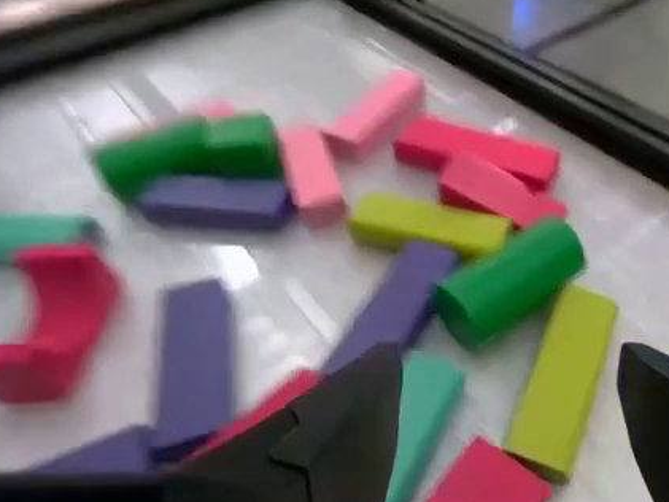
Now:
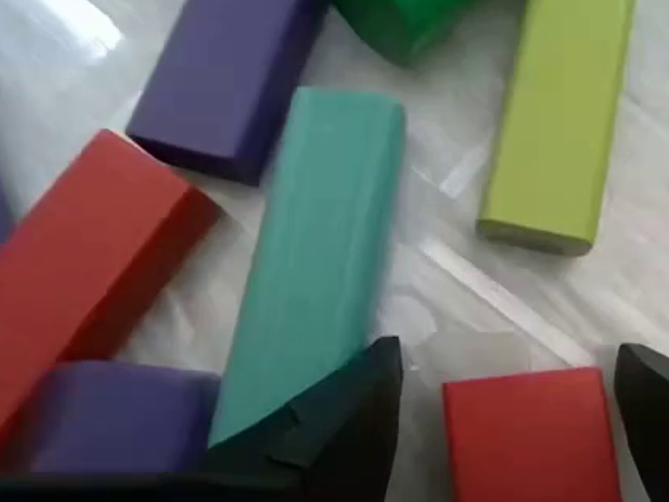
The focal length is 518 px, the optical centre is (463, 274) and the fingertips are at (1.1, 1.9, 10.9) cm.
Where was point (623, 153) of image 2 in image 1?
[600, 422]
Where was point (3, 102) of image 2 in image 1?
[247, 345]
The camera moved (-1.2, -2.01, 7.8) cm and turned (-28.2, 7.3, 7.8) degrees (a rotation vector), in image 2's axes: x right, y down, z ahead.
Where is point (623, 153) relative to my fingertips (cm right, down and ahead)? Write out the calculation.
Match in image 1: (600, 422)
Lens distortion: small
Without the rotation = (600, 422) rotated by (28.2, -7.3, -7.8) degrees = (530, 147)
Disparity in x = 530 - 623 = -93 px
Pixels from centre = 530 - 463 = 67 px
Depth = (focal length · move right - pixels from centre · move ahead) / disparity = (518 · (-1.2) - 67 · 7.8) / (-93) = (-621.6 - 522.6) / (-93) = -1144.2 / (-93) = 12.3 cm
Right of the camera = (x - centre x) · depth / focal length = (623 - 463) · 12.3 / 518 = 3.8 cm
Down from the camera = (y - centre y) · depth / focal length = (153 - 274) · 12.3 / 518 = -2.9 cm
From the fingertips = (right, down, depth) - fingertips = (3.8, -2.9, 12.3) - (1.1, 1.9, 10.9) = (2.7, -4.8, 1.4) cm
Would the fingertips close on that exact spot? no
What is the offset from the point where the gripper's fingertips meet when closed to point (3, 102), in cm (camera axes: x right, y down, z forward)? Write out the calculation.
Match in image 1: (247, 345)
Lens distortion: small
Without the rotation = (247, 345) rotated by (28.2, -7.3, -7.8) degrees = (147, 116)
Disparity in x = 147 - 3 = 144 px
Pixels from centre = 147 - 463 = -316 px
Depth = (focal length · move right - pixels from centre · move ahead) / disparity = (518 · (-1.2) - (-316) · 7.8) / 144 = (-621.6 - (-2464.8)) / 144 = 1843.2 / 144 = 12.8 cm
Right of the camera = (x - centre x) · depth / focal length = (3 - 463) · 12.8 / 518 = -11.4 cm
Down from the camera = (y - centre y) · depth / focal length = (102 - 274) · 12.8 / 518 = -4.3 cm
From the fingertips = (right, down, depth) - fingertips = (-11.4, -4.3, 12.8) - (1.1, 1.9, 10.9) = (-12.5, -6.2, 1.9) cm
Would the fingertips close on that exact spot? no
